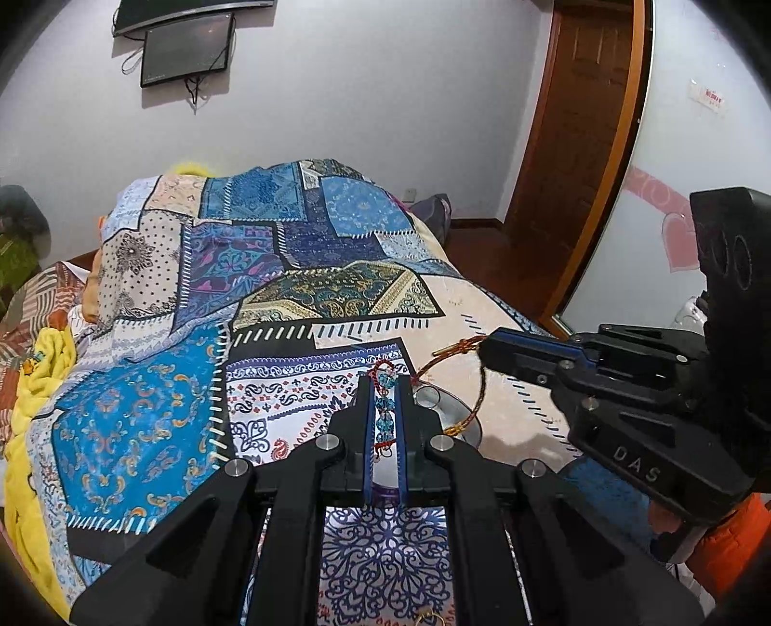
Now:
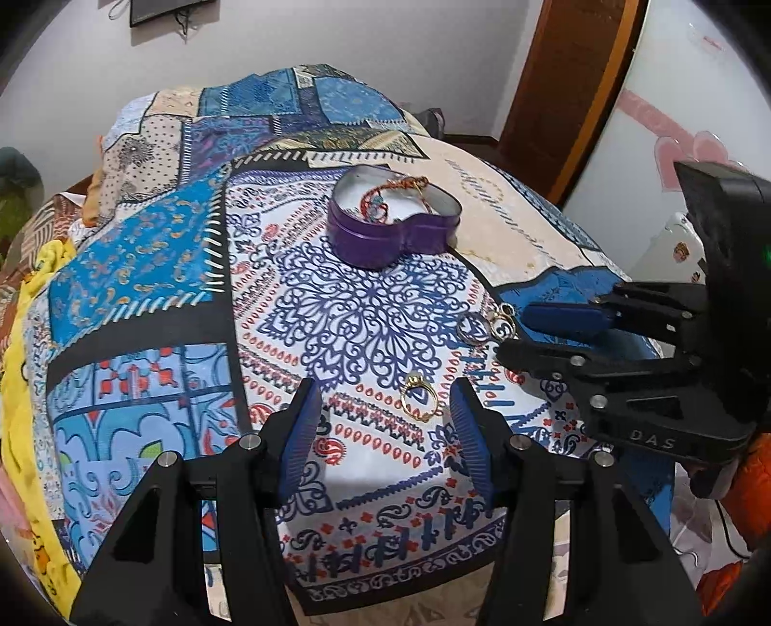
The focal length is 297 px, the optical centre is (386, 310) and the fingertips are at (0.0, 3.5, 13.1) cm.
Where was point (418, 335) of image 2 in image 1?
[431, 571]
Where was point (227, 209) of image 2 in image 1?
[230, 416]
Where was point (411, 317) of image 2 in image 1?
[425, 554]
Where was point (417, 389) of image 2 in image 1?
[428, 618]
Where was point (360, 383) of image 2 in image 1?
[379, 616]
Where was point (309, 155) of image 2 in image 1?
[315, 330]
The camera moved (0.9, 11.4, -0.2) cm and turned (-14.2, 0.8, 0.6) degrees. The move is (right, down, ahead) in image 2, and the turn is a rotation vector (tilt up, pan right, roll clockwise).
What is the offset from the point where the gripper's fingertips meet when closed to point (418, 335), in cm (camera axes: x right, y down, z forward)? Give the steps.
Match in image 1: (431, 571)
Lens distortion: too large to triangulate
Estimated depth ~ 17.0 cm
Right of the camera = (x - centre x) * depth / focal length = (418 - 386) * 17.0 / 297 = 1.8 cm
Down from the camera = (y - centre y) * depth / focal length = (335 - 310) * 17.0 / 297 = 1.4 cm
From the fingertips = (right, down, depth) - fingertips = (1.8, 1.4, 17.0) - (0.0, 3.5, 13.1) = (1.8, -2.1, 3.9) cm
Between the fingers? no
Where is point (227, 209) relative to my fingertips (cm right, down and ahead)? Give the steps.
Match in image 1: (230, 416)
Lens distortion: too large to triangulate
Estimated depth ~ 20.7 cm
Right of the camera ~ -12.9 cm
Down from the camera ~ -8.2 cm
From the fingertips = (right, down, depth) - fingertips = (-12.9, -8.2, 20.7) - (0.0, 3.5, 13.1) = (-12.9, -11.7, 7.6) cm
Between the fingers? no
